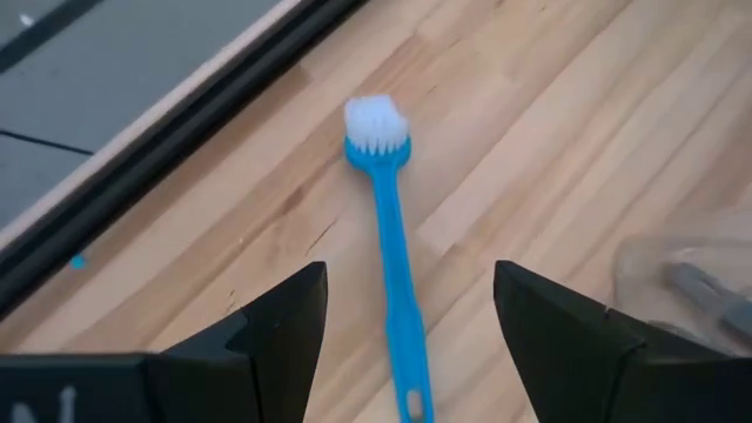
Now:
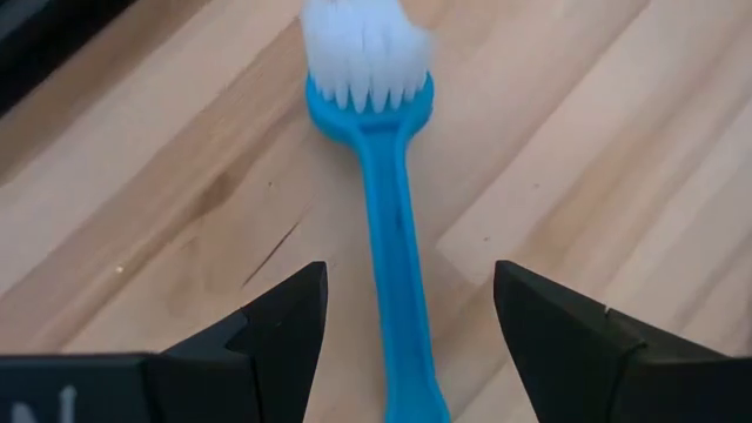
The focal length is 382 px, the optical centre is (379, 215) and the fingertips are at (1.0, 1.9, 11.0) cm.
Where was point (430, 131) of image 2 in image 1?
[415, 162]
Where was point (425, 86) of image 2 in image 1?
[406, 142]
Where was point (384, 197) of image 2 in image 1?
[385, 204]
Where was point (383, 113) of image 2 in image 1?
[384, 156]
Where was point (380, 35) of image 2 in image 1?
[381, 120]
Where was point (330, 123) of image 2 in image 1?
[357, 161]
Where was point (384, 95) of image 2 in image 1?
[384, 148]
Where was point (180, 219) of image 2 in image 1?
[274, 213]
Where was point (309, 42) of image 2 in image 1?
[347, 122]
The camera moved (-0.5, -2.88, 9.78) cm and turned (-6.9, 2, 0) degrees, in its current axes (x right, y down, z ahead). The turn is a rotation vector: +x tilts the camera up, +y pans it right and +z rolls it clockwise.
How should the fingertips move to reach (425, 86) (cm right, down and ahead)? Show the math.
In image 1: (406, 142)
Lens distortion: small
Corrected for the turn = (406, 142) rotated by (6.9, -2, 0) degrees = (393, 93)
Parallax in x = 393 - 425 = -32 px
Pixels from centre = 393 - 379 = 14 px
Depth = (focal length * move right - pixels from centre * move ahead) / parallax = (382 * (-0.5) - 14 * 9.78) / (-32) = (-191 - 136.92) / (-32) = -327.92 / (-32) = 10.2 cm
Right of the camera = (x - centre x) * depth / focal length = (425 - 379) * 10.2 / 382 = 1.2 cm
Down from the camera = (y - centre y) * depth / focal length = (86 - 215) * 10.2 / 382 = -3.4 cm
Offset = (right, down, depth) - fingertips = (1.2, -3.4, 10.2) - (1.0, 1.9, 11.0) = (0.2, -5.3, -0.8) cm
Is that point where the fingertips would close? no
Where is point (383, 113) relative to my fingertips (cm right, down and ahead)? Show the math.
In image 1: (384, 156)
Lens distortion: small
Corrected for the turn = (384, 156) rotated by (6.9, -2, 0) degrees = (371, 108)
Parallax in x = 371 - 383 = -12 px
Pixels from centre = 371 - 379 = -8 px
Depth = (focal length * move right - pixels from centre * move ahead) / parallax = (382 * (-0.5) - (-8) * 9.78) / (-12) = (-191 - (-78.24)) / (-12) = -112.76 / (-12) = 9.4 cm
Right of the camera = (x - centre x) * depth / focal length = (383 - 379) * 9.4 / 382 = 0.1 cm
Down from the camera = (y - centre y) * depth / focal length = (113 - 215) * 9.4 / 382 = -2.5 cm
Offset = (right, down, depth) - fingertips = (0.1, -2.5, 9.4) - (1.0, 1.9, 11.0) = (-0.9, -4.4, -1.6) cm
Is that point where the fingertips would close? no
